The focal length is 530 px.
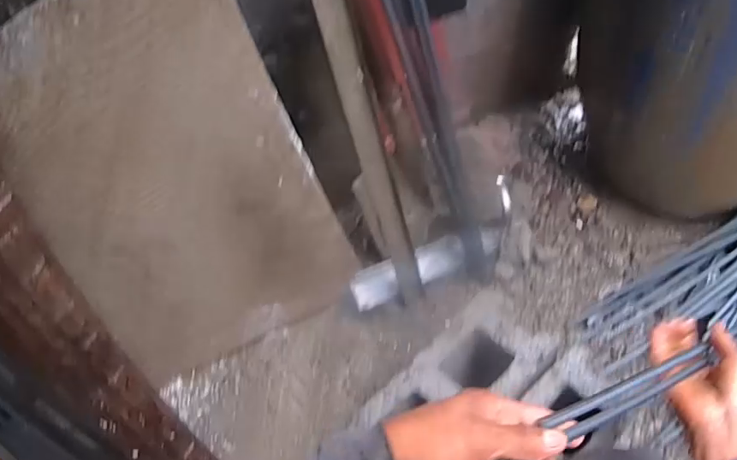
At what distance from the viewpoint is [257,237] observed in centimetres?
70.8

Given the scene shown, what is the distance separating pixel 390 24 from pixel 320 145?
0.28 m

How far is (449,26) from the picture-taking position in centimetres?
79.2

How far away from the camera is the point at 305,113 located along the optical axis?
76.7cm

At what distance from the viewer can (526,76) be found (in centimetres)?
98.1

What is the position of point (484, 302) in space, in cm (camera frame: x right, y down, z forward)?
(14.4, 9.1, 64.1)

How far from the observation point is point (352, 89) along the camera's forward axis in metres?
0.55

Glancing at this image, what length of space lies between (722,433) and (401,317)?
1.779ft

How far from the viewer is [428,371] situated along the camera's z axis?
0.61 meters

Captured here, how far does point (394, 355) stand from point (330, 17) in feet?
1.71

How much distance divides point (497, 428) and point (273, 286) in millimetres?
521

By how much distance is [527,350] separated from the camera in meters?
0.59

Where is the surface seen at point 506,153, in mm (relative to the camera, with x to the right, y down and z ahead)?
(264, -147, 981)

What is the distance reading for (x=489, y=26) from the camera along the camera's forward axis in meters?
0.82

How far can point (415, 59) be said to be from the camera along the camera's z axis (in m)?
0.63

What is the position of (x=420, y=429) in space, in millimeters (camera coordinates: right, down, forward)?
(28, 120, 300)
